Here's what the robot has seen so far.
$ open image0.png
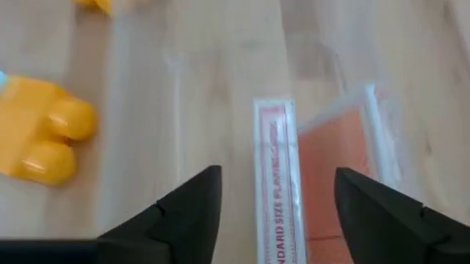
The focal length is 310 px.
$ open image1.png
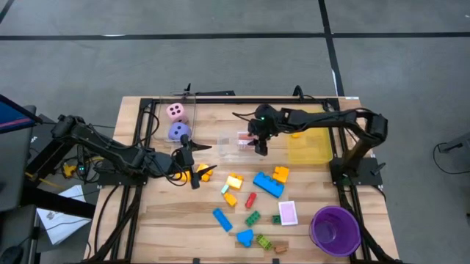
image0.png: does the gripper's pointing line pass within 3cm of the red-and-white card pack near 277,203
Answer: Yes.
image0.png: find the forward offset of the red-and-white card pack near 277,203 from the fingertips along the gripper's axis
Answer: The red-and-white card pack near 277,203 is 1.4cm ahead.
